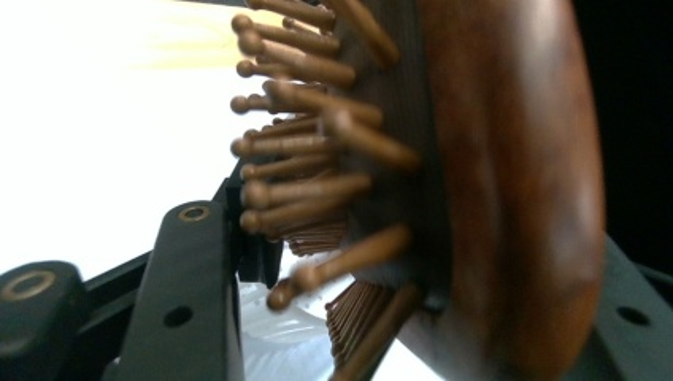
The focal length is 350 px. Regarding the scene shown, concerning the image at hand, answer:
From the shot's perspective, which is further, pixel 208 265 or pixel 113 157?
pixel 113 157

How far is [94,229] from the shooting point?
0.180 meters

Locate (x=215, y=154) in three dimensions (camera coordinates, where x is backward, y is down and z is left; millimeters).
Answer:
(-240, -25, 85)

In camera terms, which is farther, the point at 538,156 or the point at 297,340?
the point at 297,340

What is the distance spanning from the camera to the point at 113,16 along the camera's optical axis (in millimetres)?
272

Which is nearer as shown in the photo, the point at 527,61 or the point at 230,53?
the point at 527,61

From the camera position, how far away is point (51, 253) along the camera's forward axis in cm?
16.5

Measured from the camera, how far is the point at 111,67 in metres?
0.249

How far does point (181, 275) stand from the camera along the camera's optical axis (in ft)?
0.213

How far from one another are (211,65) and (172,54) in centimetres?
3.2

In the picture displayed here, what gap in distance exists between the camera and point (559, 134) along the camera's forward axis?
0.146ft

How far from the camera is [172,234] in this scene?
0.076m

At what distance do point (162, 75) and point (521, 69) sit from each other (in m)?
0.261

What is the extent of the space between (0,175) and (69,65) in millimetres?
101

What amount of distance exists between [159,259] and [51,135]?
7.02 inches

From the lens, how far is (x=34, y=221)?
0.168m

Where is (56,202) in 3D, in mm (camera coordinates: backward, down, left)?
(-176, 6, 145)

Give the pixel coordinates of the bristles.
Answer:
[318,191]
